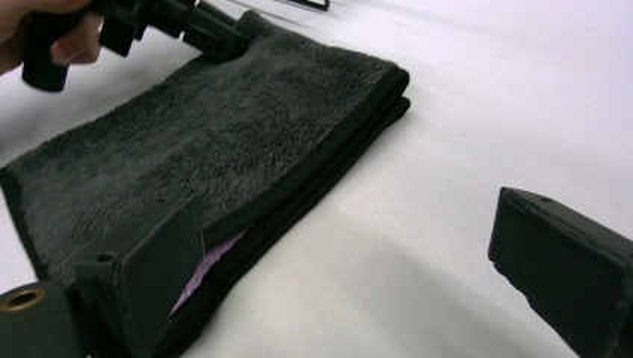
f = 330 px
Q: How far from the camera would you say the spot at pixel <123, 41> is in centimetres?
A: 21.0 cm
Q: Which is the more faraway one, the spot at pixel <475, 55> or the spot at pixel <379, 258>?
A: the spot at pixel <475, 55>
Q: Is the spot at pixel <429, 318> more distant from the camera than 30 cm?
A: no
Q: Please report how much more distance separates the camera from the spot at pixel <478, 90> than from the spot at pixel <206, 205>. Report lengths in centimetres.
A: 4.8 cm
